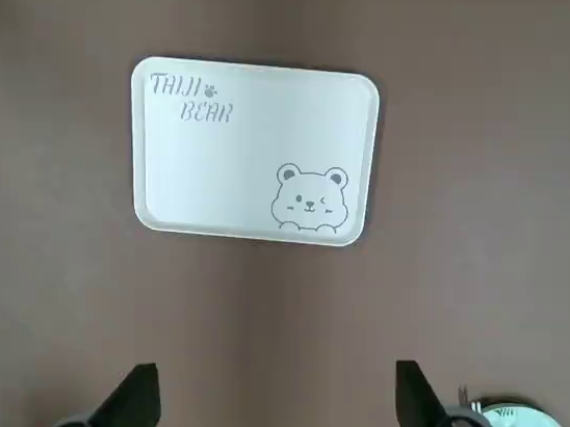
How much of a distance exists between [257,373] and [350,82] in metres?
0.437

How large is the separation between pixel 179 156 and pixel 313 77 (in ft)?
0.660

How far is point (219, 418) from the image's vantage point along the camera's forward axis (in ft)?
2.066

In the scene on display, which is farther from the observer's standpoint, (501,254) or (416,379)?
(501,254)

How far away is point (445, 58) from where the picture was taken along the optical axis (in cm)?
48.8

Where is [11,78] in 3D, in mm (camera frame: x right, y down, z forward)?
(-350, -174, 534)

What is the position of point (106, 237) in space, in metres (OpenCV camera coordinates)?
(-0.250, 0.034, 0.574)

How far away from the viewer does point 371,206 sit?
53.6 cm

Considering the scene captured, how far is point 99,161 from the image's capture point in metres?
0.550

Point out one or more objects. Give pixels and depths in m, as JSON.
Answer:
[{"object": "tray", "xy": [255, 151], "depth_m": 0.530}]

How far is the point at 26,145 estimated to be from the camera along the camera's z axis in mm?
553

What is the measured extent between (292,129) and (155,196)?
0.678ft

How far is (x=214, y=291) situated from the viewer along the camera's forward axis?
58.1 cm

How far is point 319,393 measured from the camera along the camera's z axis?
1.992 feet

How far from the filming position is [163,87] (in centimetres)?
51.8

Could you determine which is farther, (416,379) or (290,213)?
(290,213)

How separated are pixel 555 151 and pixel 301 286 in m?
0.380
